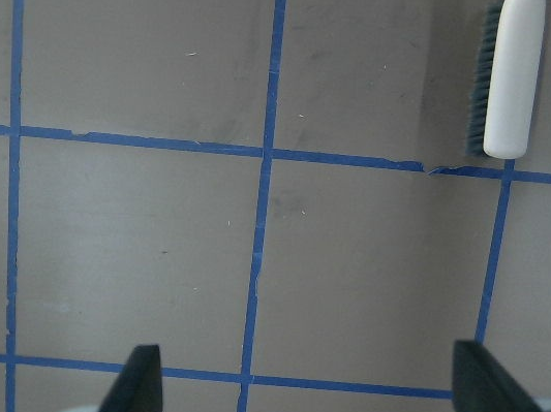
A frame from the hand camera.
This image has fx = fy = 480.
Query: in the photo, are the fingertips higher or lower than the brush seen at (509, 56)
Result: lower
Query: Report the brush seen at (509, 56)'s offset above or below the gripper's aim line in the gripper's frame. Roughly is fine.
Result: up by 14 cm
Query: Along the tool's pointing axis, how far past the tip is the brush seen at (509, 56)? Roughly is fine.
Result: approx. 26 cm
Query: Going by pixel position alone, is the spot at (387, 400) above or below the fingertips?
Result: below
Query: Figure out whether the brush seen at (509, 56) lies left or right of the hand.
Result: right
